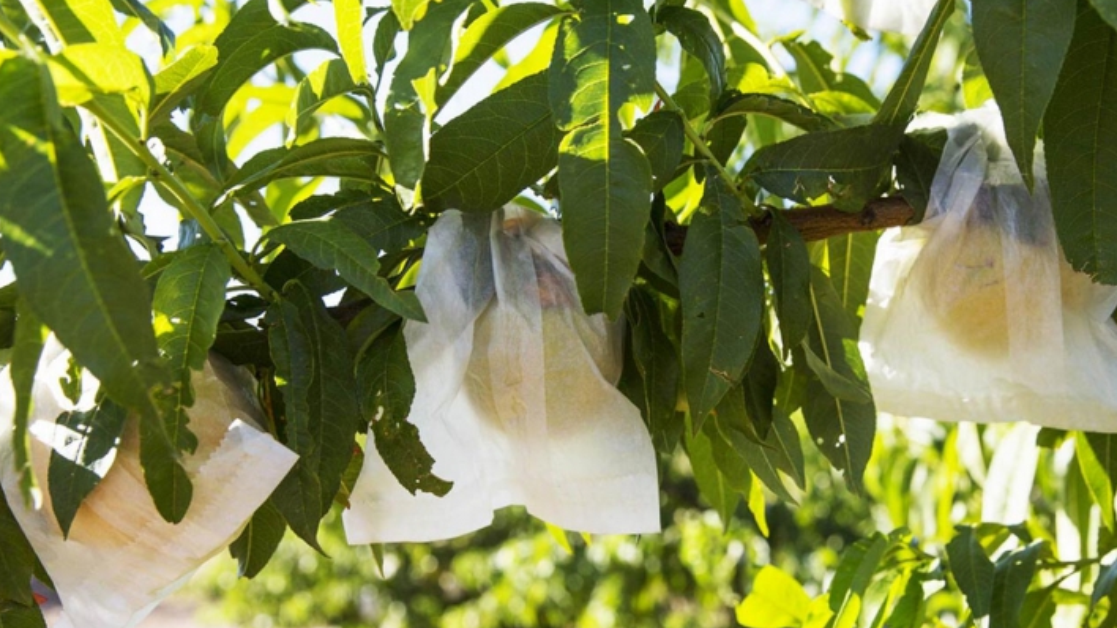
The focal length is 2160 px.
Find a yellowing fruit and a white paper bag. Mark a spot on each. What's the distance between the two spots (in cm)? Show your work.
Yellowing fruit: pixel (559, 365), depth ≈ 109.8 cm
White paper bag: pixel (511, 396), depth ≈ 110.4 cm
Difference across the image ≈ 2.9 cm
Depth difference = 110.4 - 109.8 = 0.6 cm
Straight-line distance = √(difference across the image² + depth difference²) = √(2.9² + 0.6²) = 3.0 cm
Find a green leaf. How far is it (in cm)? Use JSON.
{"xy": [67, 235], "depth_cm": 83.2}
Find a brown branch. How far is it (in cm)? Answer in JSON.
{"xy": [901, 212], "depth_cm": 114.9}
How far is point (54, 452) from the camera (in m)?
0.992
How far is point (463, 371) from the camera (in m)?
1.079
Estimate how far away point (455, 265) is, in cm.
107.4
